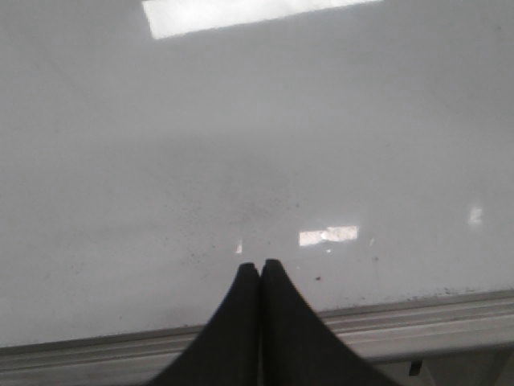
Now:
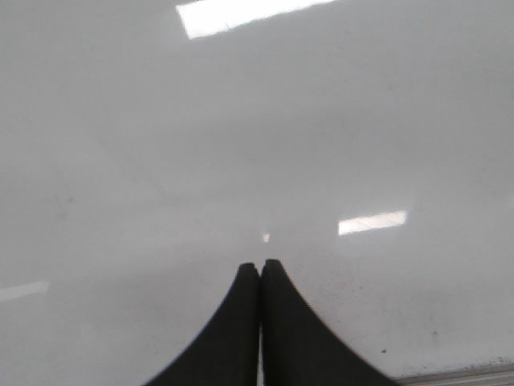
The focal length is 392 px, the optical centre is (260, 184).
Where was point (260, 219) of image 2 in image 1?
[188, 122]
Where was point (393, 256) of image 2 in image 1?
[337, 173]
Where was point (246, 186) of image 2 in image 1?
[174, 84]
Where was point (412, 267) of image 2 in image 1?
[356, 185]
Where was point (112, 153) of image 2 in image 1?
[15, 33]
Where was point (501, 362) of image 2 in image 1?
[448, 294]
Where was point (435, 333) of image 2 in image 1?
[377, 260]
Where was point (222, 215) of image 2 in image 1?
[142, 116]
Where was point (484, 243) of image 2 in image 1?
[436, 161]
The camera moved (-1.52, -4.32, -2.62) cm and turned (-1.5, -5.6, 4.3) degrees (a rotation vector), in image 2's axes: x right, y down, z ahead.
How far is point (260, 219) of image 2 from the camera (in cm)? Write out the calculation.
In image 1: (188, 122)
Lens distortion: small
Corrected for the turn = (188, 122) rotated by (1.5, 5.6, -4.3) degrees = (222, 116)
Disparity in y = 116 - 219 = -103 px
Pixels from centre = 116 - 184 = -68 px
Depth = (focal length * move down - pixels from centre * move ahead) / disparity = (392 * (-4.32) - (-68) * (-2.62)) / (-103) = (-1693.44 - 178.16) / (-103) = -1871.6 / (-103) = 18.2 cm
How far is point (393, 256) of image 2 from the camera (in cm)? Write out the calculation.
In image 1: (337, 173)
Lens distortion: small
Corrected for the turn = (337, 173) rotated by (1.5, 5.6, -4.3) degrees = (376, 155)
Disparity in y = 155 - 256 = -101 px
Pixels from centre = 155 - 184 = -29 px
Depth = (focal length * move down - pixels from centre * move ahead) / disparity = (392 * (-4.32) - (-29) * (-2.62)) / (-101) = (-1693.44 - 75.98) / (-101) = -1769.42 / (-101) = 17.5 cm
